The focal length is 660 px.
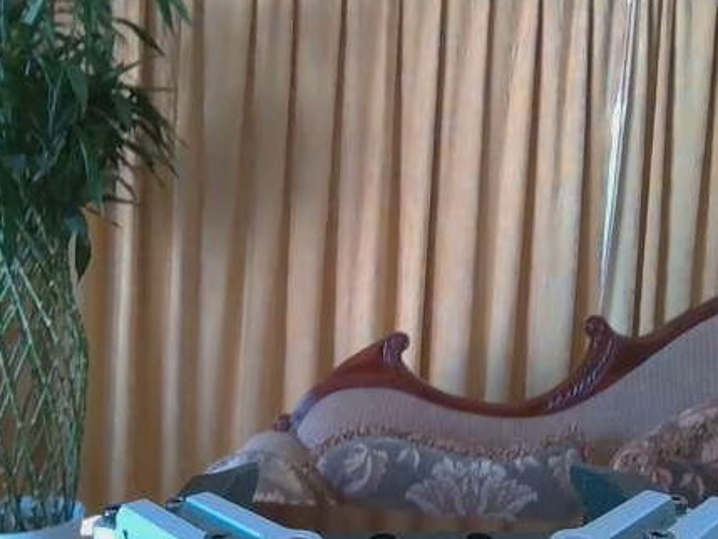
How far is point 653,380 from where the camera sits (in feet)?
5.794

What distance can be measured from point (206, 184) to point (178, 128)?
233 mm

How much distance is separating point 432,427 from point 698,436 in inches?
26.08

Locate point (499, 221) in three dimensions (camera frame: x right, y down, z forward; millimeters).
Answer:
(505, -169, 2370)

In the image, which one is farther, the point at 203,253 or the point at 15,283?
the point at 203,253

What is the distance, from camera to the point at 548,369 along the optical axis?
2.341 meters

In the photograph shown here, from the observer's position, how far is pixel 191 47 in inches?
98.74

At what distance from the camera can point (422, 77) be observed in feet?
7.913

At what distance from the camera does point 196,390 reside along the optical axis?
250.5 centimetres

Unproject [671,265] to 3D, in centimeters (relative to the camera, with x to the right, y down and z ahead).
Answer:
(113.2, -1.5, 234.6)

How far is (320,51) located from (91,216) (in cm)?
104.4

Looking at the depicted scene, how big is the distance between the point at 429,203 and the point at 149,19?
1226mm

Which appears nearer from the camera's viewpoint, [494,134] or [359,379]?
[359,379]

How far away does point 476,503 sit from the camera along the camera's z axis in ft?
5.060

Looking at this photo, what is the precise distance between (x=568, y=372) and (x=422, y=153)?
94.1 cm

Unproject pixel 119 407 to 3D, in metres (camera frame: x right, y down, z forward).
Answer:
(-0.906, 0.525, 2.491)

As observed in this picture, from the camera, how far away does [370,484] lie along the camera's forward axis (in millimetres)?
1551

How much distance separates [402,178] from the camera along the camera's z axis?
242.3 centimetres

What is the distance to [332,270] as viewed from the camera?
247.6 cm

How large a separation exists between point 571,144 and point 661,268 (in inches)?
21.98
